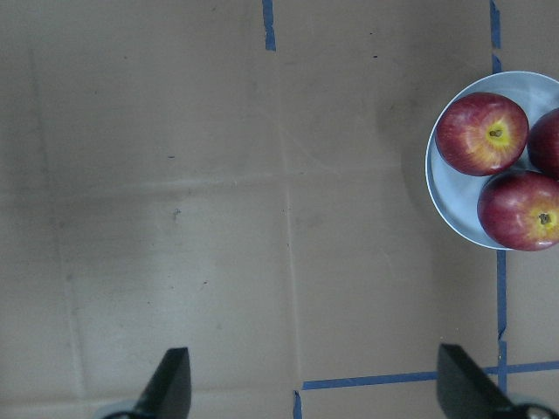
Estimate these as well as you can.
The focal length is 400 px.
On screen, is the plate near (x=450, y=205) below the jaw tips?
No
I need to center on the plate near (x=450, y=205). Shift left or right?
Right
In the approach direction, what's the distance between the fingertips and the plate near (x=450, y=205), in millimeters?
267 millimeters
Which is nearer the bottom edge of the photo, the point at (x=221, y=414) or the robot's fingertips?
The point at (x=221, y=414)
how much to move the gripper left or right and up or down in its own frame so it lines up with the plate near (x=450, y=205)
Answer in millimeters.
164 millimeters right, 38 millimeters up
